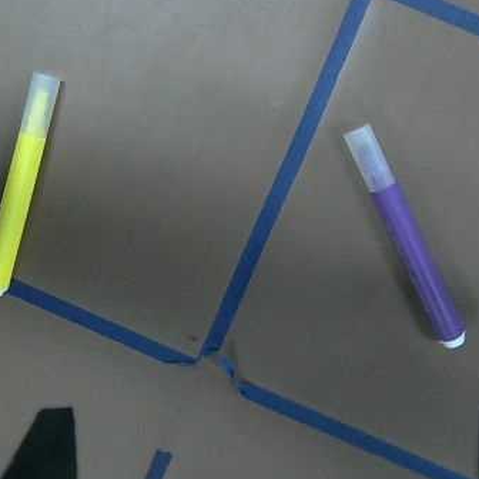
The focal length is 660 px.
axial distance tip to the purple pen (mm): 204
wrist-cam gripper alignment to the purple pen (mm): 73 to the right, 26 up
